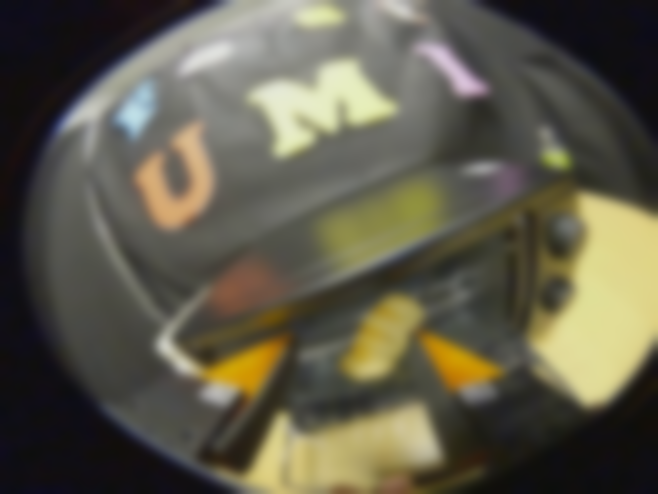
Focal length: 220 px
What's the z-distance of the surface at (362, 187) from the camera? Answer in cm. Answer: 50.9 centimetres, roughly.
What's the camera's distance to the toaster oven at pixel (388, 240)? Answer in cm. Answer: Its depth is about 12.2 centimetres.
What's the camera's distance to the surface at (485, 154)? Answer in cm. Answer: I'd estimate 46.8 centimetres.
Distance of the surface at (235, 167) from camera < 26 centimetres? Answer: no
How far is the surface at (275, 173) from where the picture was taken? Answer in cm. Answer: 52.0 centimetres or so.
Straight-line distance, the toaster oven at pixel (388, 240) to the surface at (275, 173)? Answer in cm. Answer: I'd say 47.9 centimetres.
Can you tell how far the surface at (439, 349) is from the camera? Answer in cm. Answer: I'd say 10.2 centimetres.
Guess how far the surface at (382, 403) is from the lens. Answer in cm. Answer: The surface at (382, 403) sits about 16.3 centimetres away.
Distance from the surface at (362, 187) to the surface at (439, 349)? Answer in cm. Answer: Somewhere around 46.7 centimetres.
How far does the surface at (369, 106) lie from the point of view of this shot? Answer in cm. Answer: Looks like 46.6 centimetres.
